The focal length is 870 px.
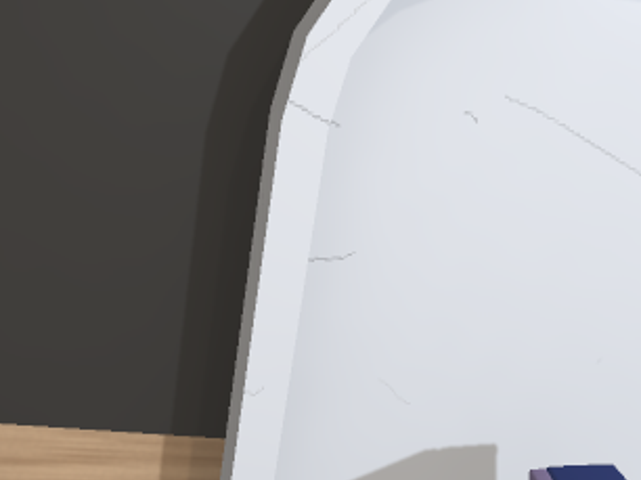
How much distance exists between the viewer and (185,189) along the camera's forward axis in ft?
0.325

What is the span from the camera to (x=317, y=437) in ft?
0.351

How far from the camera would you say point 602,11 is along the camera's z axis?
99 mm

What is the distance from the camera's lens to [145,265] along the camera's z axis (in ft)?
0.331

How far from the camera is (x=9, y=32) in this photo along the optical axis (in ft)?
0.300

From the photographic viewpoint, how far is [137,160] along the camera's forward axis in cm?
9.7

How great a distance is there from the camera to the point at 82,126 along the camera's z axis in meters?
0.095

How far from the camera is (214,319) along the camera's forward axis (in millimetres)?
104
